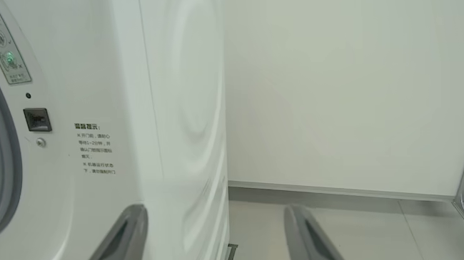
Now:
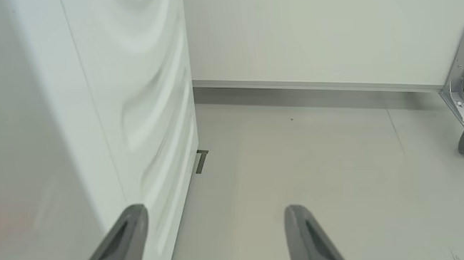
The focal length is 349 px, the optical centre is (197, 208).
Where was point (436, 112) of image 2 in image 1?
[450, 220]
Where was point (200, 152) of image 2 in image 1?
[231, 246]
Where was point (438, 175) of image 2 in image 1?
out of view
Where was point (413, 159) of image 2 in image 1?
out of view
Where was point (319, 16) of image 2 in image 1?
[339, 136]
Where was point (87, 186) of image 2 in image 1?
out of view
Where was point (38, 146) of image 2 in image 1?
hidden
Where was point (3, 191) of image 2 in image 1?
out of view
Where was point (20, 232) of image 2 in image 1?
out of view
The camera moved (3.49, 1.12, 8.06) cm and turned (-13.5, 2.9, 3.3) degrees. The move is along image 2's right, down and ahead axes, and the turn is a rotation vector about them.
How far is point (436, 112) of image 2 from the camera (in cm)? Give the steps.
Same point in image 1: (450, 220)
Lens distortion: too large to triangulate
Estimated depth ≈ 87.0 cm
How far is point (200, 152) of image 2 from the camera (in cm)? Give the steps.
Same point in image 1: (231, 246)
Lens distortion: small
With the camera's turn undone = (231, 246) rotated by (13.5, -2.9, -3.3) degrees = (213, 162)
Parallax in x = 213 - 200 = 13 px
Pixels from centre = 213 - 197 = 16 px
Depth = (focal length × move right - pixels from centre × move ahead) / parallax = (349 × 3.49 - 16 × 8.06) / 13 = (1218.01 - 128.96) / 13 = 1089.05 / 13 = 83.8 cm
